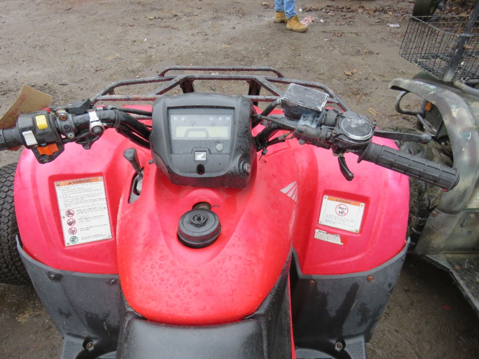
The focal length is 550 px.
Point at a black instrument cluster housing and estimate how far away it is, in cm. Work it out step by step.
Position in the image: (186, 149)
Edge pixels: (153, 126), (253, 159)
Apparent span = sqrt((253 - 153)**2 + (159 - 126)**2) = 105 px
Physical span ~ 17.1 cm
Depth = focal length * physical span / apparent span = 550 * 17.1 / 105 = 89.6 cm
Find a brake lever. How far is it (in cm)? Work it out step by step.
Position in the image: (403, 136)
Edge pixels: (374, 132), (430, 139)
Apparent span = sqrt((430 - 374)**2 + (139 - 132)**2) = 56 px
Physical span ~ 8.5 cm
Depth = focal length * physical span / apparent span = 550 * 8.5 / 56 = 83.5 cm
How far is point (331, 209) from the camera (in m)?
1.115
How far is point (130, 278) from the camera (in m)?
0.847
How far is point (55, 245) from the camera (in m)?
1.096
